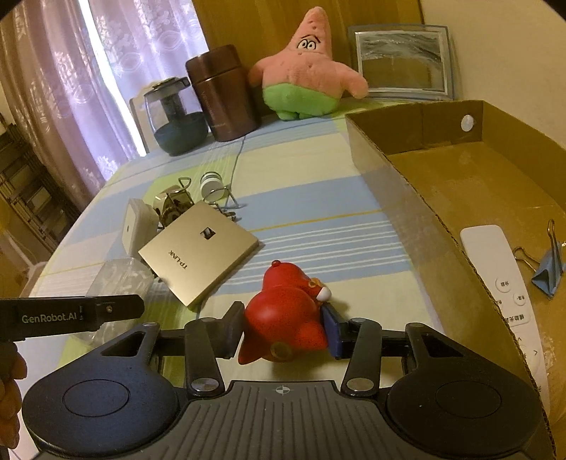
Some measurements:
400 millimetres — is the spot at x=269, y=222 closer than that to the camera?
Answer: Yes
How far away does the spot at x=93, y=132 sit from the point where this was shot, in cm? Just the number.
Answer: 127.9
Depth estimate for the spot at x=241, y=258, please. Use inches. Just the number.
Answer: 9.1
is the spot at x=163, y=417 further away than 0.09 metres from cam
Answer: No
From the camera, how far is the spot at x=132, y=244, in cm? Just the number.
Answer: 25.1
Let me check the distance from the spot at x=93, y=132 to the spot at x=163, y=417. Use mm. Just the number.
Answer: 1880
